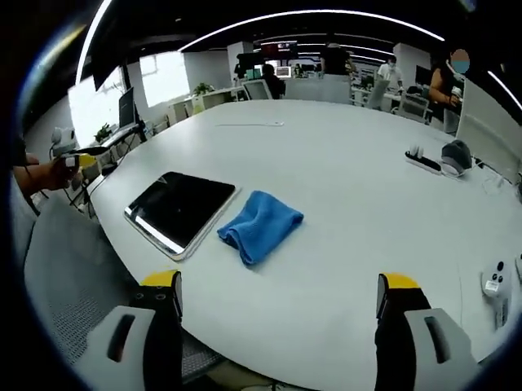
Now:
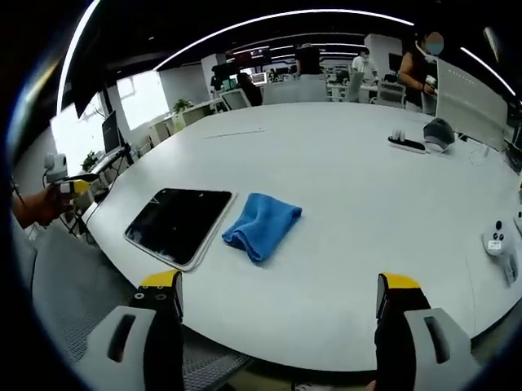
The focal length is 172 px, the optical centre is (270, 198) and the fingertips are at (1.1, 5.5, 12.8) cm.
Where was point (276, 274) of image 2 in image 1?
[269, 279]
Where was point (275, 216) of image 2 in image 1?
[274, 219]
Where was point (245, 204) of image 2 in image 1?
[247, 201]
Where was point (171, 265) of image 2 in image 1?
[165, 252]
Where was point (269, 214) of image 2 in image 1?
[269, 215]
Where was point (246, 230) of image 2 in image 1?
[242, 230]
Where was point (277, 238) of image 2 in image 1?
[272, 244]
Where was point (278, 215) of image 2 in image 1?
[278, 219]
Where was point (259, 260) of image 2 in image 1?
[250, 263]
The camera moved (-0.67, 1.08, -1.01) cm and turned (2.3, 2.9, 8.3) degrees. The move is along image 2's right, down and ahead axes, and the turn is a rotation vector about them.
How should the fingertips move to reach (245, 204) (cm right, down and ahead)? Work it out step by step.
In image 1: (247, 201)
Lens distortion: small
Without the rotation = (247, 201) rotated by (-2.3, -2.9, -8.3) degrees = (239, 212)
Shift in y = 212 - 204 = 8 px, too small to triangulate
Depth ≈ 25.8 cm
Right of the camera = (x - centre x) * depth / focal length = (245 - 270) * 25.8 / 172 = -3.8 cm
Down from the camera = (y - centre y) * depth / focal length = (204 - 198) * 25.8 / 172 = 0.9 cm
Offset = (right, down, depth) - fingertips = (-3.8, 0.9, 25.8) - (1.1, 5.5, 12.8) = (-4.9, -4.6, 13.0) cm
Would the fingertips close on that exact spot? no
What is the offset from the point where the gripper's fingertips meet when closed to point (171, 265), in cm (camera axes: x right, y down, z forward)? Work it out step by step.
In image 1: (165, 252)
Lens distortion: noticeable, but triangulation still works here
Without the rotation = (165, 252) rotated by (-2.3, -2.9, -8.3) degrees = (161, 278)
Shift in y = 278 - 265 = 13 px
Pixels from centre = 278 - 198 = 80 px
Depth = (focal length * move down - pixels from centre * move ahead) / shift = (172 * 1.08 - 80 * (-1.01)) / 13 = (185.76 - (-80.8)) / 13 = 266.56 / 13 = 20.5 cm
Right of the camera ≈ -14.2 cm
Down from the camera ≈ 9.8 cm
Offset = (right, down, depth) - fingertips = (-14.2, 9.8, 20.5) - (1.1, 5.5, 12.8) = (-15.3, 4.3, 7.7) cm
Would the fingertips close on that exact spot? no
